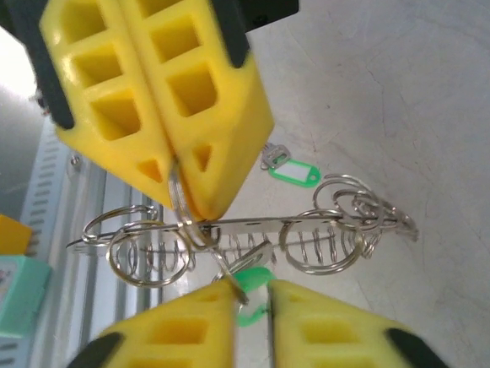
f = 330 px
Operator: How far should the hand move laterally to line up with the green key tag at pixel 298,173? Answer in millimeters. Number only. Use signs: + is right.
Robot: 45
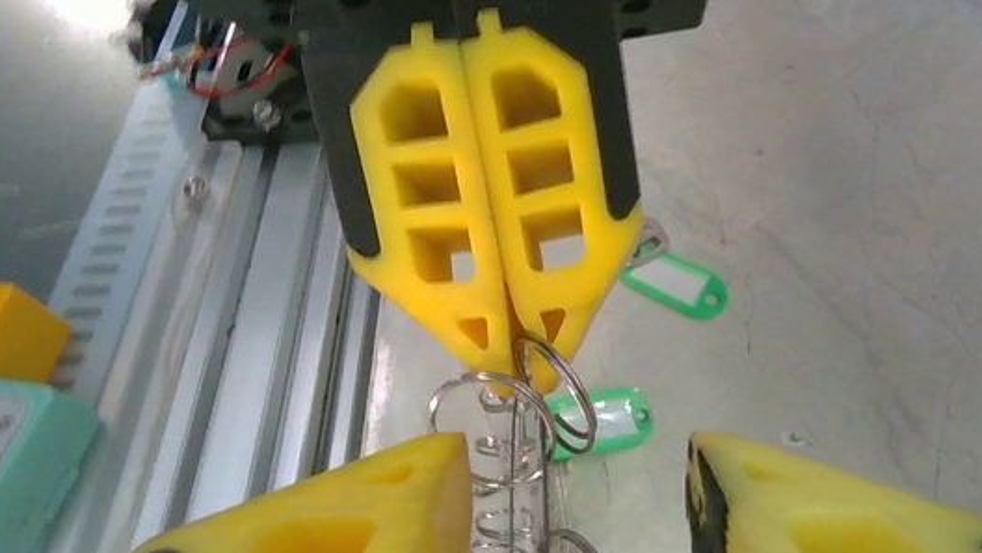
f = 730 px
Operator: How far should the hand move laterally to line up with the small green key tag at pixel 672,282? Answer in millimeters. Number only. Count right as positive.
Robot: 43
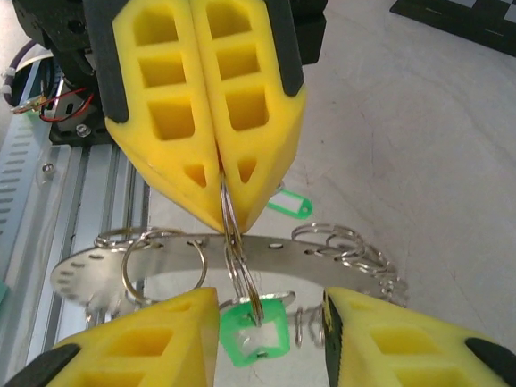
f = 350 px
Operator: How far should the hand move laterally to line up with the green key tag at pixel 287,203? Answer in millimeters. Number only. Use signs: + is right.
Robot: 19
